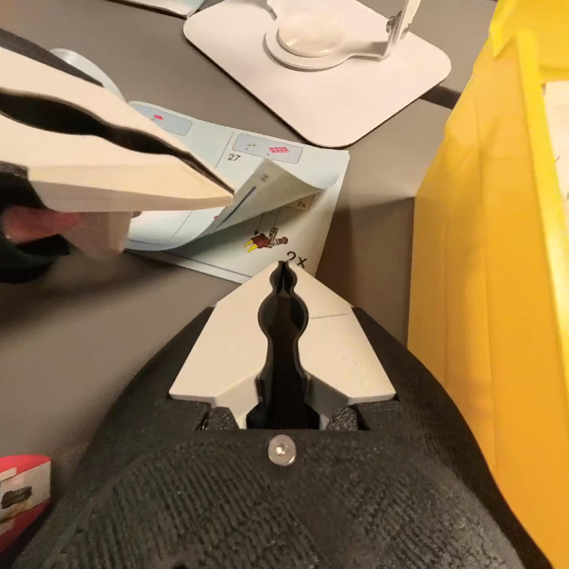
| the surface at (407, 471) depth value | 4.7 cm |
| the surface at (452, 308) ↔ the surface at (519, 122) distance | 6.3 cm |
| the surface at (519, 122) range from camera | 6.6 cm |
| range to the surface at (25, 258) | 9.2 cm |
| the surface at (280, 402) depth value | 13.3 cm |
